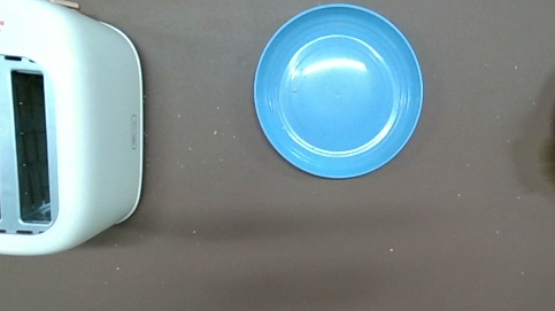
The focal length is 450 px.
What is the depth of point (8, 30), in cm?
35.0
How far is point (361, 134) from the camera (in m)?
0.549
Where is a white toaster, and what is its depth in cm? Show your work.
Pixel: (49, 80)
Endpoints: (49, 1), (49, 253)
Apparent span = 253 - 1 = 252 px
Physical span ≈ 21.2 cm
Distance = focal length × physical span / apparent span = 450 × 21.2 / 252 = 37.9 cm
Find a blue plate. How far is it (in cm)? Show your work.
Pixel: (338, 76)
Endpoints: (338, 5), (338, 177)
Apparent span = 177 - 5 = 172 px
Physical span ≈ 19.7 cm
Distance = focal length × physical span / apparent span = 450 × 19.7 / 172 = 51.5 cm
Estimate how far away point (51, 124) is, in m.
0.369
